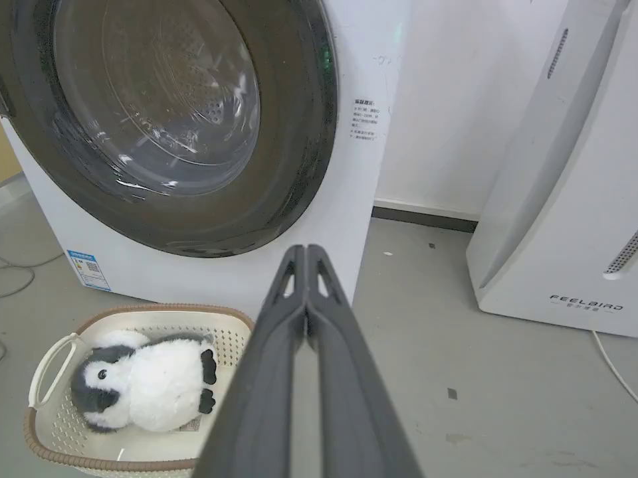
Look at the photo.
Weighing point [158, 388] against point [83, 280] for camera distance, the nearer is point [158, 388].
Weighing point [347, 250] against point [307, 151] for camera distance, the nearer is point [307, 151].
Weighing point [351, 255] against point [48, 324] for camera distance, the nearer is point [351, 255].
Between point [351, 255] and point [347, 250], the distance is 1.1 cm.
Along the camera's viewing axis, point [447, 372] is 64.3 cm out.
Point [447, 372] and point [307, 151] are 52.1 cm apart.
